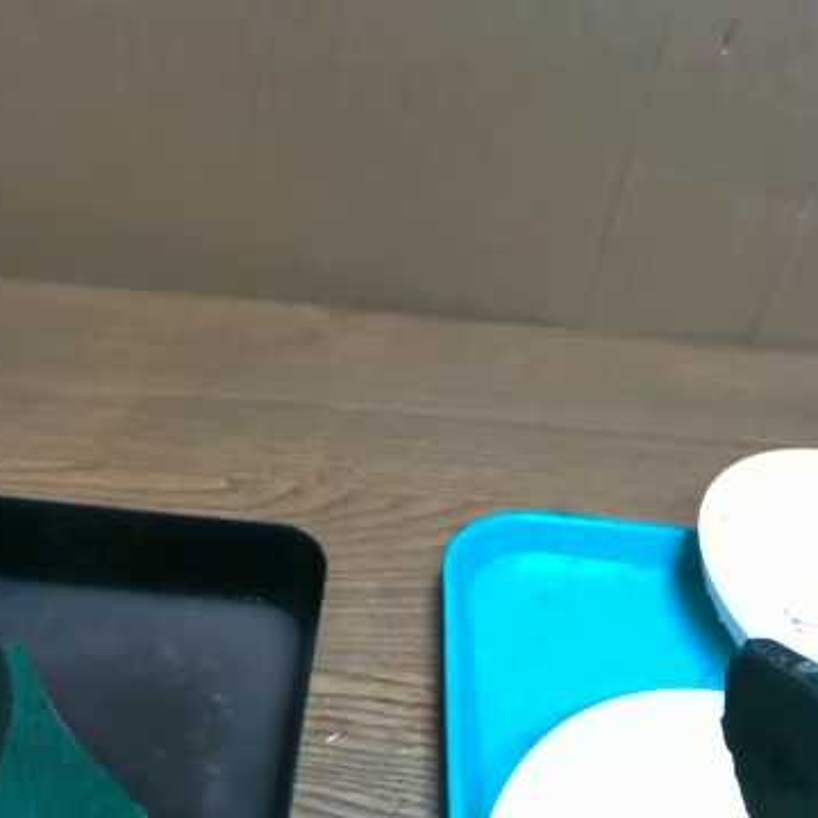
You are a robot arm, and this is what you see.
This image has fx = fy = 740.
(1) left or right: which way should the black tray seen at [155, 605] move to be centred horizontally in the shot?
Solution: right
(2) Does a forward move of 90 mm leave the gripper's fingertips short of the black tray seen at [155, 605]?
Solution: yes
